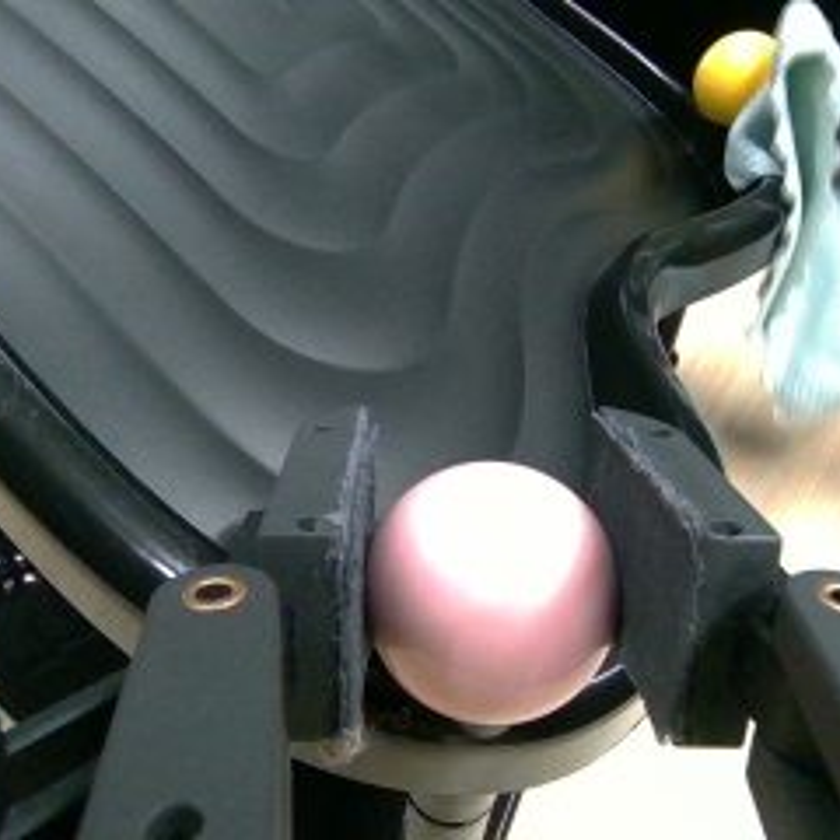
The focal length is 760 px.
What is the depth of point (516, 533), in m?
0.084
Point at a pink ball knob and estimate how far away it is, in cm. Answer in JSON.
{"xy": [491, 589], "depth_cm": 8.0}
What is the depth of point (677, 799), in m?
0.207
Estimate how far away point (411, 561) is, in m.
0.083
